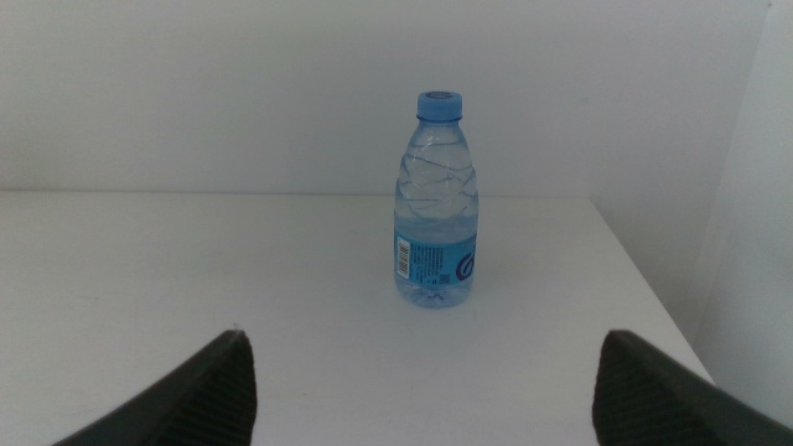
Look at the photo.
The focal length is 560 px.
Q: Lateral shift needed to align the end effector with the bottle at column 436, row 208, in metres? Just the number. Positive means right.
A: +0.022
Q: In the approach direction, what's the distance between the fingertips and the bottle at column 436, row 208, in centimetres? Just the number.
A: 28.7
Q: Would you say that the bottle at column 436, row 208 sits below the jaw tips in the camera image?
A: no
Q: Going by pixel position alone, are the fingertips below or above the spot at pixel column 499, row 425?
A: above
